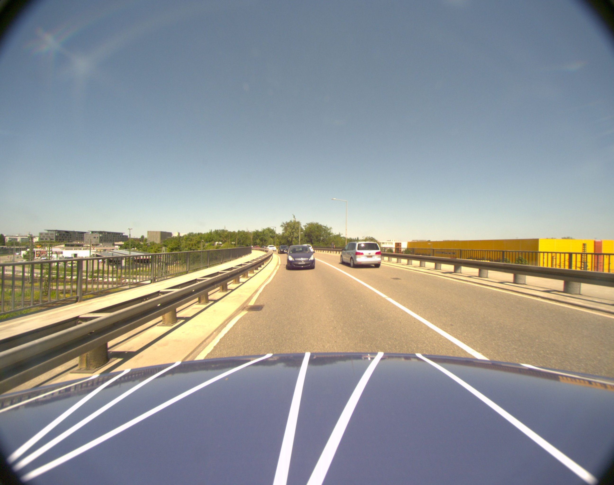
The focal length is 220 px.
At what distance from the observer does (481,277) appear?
8134 millimetres

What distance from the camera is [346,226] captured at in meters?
35.1

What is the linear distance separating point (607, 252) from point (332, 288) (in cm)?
13141

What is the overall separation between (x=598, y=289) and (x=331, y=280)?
7.44 metres

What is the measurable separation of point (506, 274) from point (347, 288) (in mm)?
5092

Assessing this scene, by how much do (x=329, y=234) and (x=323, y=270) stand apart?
5215cm

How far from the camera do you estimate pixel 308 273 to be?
12.2 metres

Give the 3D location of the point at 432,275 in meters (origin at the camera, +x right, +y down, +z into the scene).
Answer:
(5.88, 1.46, 10.21)

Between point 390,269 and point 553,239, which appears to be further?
point 553,239

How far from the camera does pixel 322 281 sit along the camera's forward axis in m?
9.45

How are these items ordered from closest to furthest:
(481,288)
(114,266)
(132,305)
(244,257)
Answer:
(132,305) → (114,266) → (481,288) → (244,257)

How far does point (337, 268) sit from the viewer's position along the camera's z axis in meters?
14.2

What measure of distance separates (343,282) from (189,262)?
6983mm

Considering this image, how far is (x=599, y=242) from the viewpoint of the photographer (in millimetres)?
79748

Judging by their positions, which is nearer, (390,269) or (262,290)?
(262,290)

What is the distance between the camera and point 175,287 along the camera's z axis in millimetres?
7404

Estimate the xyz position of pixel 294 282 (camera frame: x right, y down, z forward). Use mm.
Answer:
(-600, 1637, 9362)

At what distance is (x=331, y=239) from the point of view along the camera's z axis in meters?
63.7

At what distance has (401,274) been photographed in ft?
36.9

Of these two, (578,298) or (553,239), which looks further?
(553,239)

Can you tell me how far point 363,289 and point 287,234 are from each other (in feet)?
205

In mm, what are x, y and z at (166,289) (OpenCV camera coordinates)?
(-4677, 1474, 7138)

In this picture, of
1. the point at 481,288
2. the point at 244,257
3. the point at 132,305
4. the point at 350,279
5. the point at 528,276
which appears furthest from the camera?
the point at 244,257
